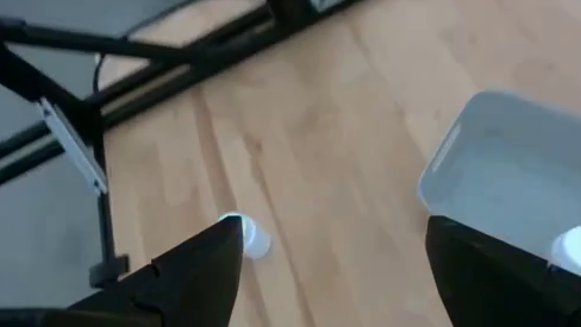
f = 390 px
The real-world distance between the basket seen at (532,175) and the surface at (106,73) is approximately 25.7in.
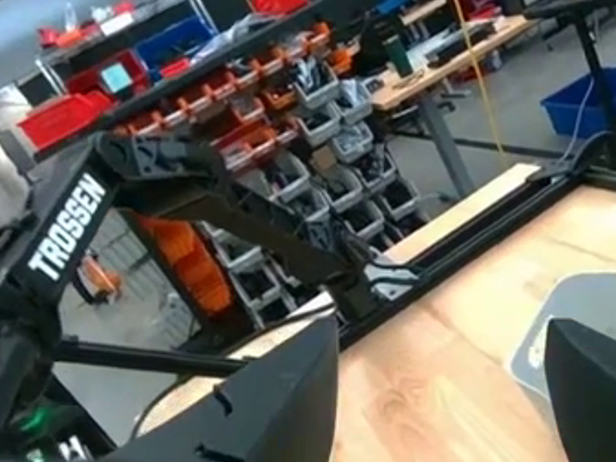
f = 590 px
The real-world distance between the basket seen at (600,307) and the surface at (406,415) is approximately 8.9in.
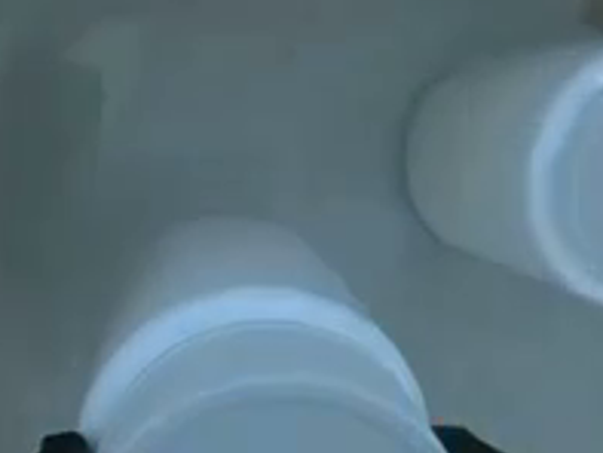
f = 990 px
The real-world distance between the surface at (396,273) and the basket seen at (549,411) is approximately 1.8in.
